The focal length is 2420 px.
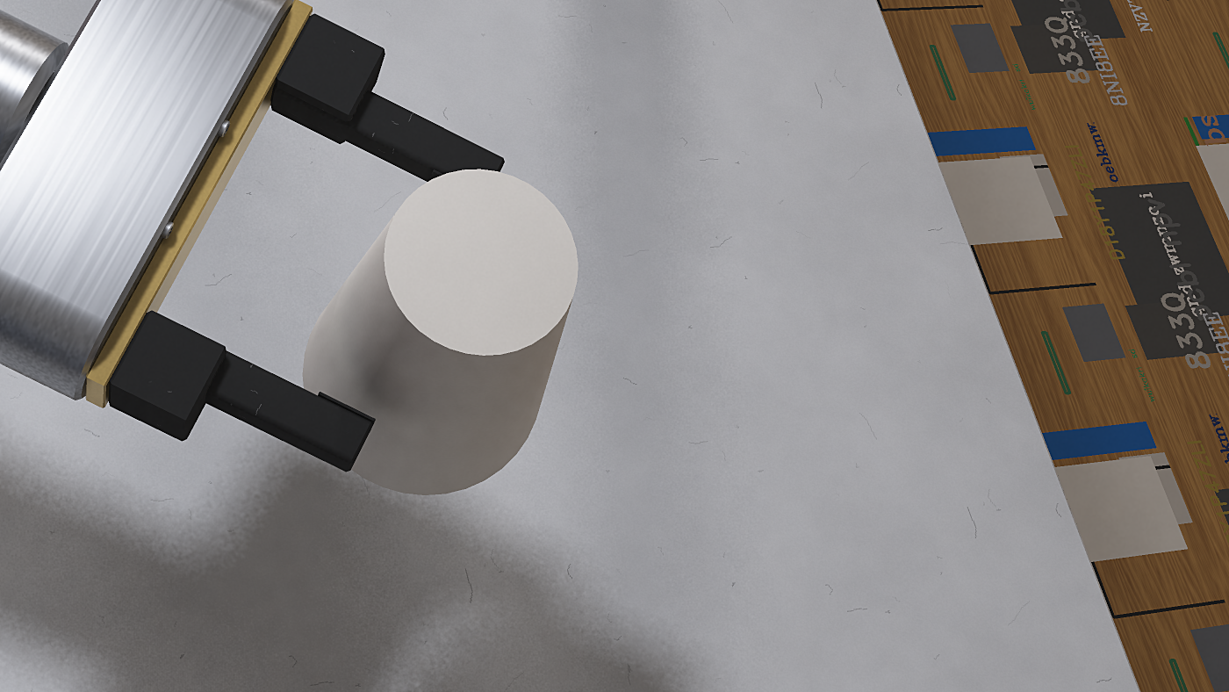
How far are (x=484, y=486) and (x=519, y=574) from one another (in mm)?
38

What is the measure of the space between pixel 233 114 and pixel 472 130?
340 mm

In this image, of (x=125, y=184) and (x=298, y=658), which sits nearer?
(x=125, y=184)

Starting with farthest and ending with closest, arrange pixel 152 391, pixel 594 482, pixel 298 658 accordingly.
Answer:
pixel 594 482, pixel 298 658, pixel 152 391

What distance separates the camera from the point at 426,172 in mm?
697

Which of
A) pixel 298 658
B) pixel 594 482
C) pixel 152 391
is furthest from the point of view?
pixel 594 482

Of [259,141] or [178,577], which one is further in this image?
[259,141]

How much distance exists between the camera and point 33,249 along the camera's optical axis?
648mm

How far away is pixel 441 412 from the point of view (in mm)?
665

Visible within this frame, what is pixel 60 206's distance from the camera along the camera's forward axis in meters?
0.653

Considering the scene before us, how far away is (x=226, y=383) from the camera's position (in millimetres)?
662

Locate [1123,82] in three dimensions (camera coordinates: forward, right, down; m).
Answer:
(2.060, 0.433, -0.225)

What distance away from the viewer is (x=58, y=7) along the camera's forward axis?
0.990m

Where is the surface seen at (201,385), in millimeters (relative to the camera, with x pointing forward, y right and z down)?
(655, -112, 11)

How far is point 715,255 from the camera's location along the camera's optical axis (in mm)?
1015

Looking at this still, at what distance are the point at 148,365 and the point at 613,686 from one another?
30.0cm

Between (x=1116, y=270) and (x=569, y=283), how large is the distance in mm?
1375

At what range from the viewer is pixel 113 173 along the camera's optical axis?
2.161 feet

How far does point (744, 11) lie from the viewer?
1.091 metres

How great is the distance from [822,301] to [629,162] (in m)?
0.101

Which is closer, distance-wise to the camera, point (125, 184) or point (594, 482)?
point (125, 184)

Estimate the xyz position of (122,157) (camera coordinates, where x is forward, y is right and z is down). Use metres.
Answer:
(0.661, -0.134, -0.051)

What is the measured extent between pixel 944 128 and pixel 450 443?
1.343 m
